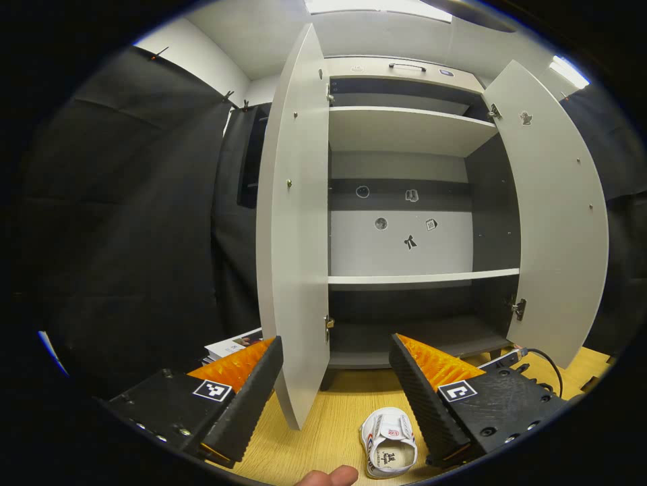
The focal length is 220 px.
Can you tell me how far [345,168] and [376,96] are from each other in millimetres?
298

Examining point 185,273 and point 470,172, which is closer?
point 470,172

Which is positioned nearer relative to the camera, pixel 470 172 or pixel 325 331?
pixel 325 331

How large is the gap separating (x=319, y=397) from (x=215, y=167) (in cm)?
105.4

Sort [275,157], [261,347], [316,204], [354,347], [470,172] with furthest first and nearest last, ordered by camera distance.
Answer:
[470,172] > [354,347] > [316,204] > [275,157] > [261,347]

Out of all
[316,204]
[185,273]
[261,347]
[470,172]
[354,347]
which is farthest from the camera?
[185,273]

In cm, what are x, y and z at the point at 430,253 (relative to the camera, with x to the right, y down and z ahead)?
(35.2, 3.8, 64.6)

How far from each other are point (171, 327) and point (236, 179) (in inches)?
30.04

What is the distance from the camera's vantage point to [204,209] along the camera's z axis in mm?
812

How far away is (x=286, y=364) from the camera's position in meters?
0.169

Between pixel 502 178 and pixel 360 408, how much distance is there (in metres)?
0.712

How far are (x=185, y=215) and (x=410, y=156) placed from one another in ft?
2.813

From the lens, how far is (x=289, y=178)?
0.203 metres

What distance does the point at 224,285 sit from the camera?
2.942 ft

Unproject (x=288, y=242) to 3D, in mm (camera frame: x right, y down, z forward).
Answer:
(-34, 0, 202)

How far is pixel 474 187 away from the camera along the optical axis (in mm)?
567

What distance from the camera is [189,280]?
716mm

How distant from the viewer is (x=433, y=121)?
0.413 metres

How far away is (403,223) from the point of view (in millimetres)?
658

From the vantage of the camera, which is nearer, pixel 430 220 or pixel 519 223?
pixel 519 223

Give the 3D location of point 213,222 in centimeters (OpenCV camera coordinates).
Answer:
(-50.3, -10.7, 88.8)

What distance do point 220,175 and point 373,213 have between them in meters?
0.745

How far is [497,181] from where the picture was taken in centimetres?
42.4
